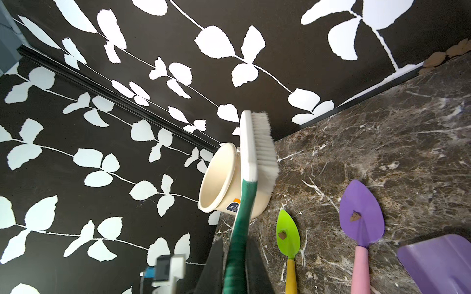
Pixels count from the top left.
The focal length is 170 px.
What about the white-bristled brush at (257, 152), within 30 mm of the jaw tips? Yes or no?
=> no
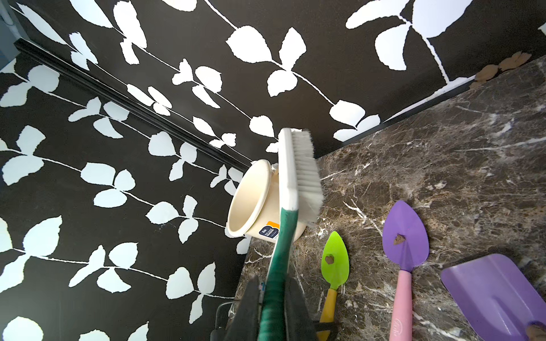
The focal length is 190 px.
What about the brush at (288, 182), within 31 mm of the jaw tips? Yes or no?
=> no
